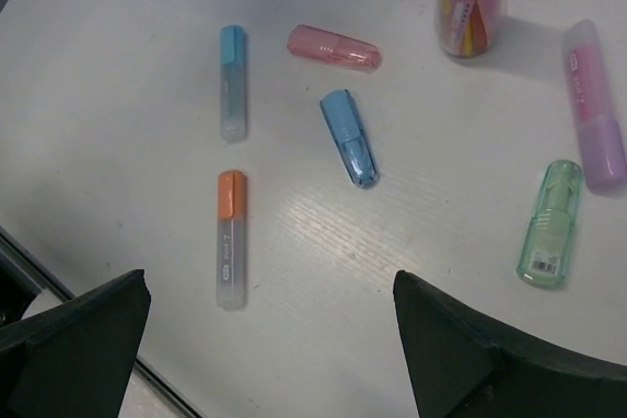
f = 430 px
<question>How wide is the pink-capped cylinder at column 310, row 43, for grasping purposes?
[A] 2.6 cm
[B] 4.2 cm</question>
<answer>[A]</answer>
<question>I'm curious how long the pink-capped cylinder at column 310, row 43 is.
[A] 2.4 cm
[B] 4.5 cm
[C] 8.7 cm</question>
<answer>[C]</answer>
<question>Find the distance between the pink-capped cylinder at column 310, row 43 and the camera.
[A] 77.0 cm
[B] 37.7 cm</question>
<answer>[B]</answer>
